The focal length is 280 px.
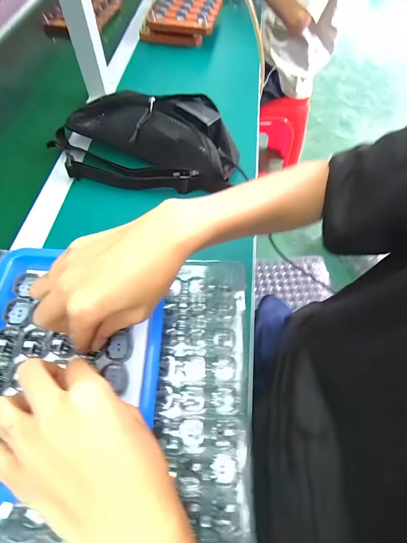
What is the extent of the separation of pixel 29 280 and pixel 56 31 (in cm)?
74.8

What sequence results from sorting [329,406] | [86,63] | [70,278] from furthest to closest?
[86,63]
[329,406]
[70,278]

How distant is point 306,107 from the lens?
0.986 meters

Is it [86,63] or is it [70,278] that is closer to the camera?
[70,278]

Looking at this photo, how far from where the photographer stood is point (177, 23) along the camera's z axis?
63.5cm

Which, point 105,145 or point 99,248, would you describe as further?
point 105,145

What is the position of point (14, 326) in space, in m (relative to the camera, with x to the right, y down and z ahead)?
(-0.189, 0.054, 0.282)

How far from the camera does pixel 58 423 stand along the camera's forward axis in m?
0.171

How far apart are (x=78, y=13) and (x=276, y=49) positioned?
0.657 meters

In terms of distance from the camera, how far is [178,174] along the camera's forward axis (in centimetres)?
43.3

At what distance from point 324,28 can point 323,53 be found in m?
0.107

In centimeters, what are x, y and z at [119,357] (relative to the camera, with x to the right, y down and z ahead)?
(-8.2, 8.5, 27.7)

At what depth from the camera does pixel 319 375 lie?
363 mm

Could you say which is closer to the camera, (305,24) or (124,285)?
(124,285)

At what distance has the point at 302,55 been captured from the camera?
87.9cm

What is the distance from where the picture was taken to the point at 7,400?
0.615ft

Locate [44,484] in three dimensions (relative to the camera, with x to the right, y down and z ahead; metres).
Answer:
(-0.091, 0.121, 0.161)

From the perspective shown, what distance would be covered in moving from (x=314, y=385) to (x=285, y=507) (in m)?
0.141

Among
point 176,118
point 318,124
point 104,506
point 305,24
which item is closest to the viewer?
point 104,506

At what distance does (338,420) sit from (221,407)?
147 millimetres

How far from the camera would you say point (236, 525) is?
24.3 centimetres

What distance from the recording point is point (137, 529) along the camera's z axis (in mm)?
149

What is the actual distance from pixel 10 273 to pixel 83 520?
0.232 meters
